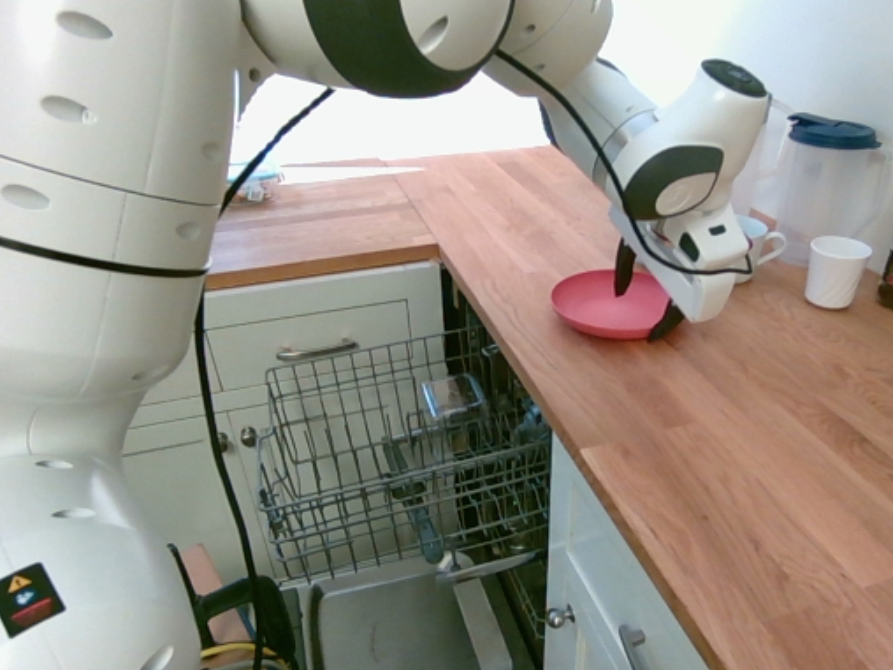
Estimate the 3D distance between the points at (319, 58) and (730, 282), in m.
0.543
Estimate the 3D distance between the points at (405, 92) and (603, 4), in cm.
19.7
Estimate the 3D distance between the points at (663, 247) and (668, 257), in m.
0.016
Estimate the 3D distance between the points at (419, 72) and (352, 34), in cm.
3.0
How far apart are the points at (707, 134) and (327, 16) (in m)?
0.436
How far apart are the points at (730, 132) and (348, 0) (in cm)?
46.1
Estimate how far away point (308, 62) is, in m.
0.316
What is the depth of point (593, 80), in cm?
64.8
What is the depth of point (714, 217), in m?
0.725
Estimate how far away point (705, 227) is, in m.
0.719
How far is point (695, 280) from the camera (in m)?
0.747
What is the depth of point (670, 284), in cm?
79.2
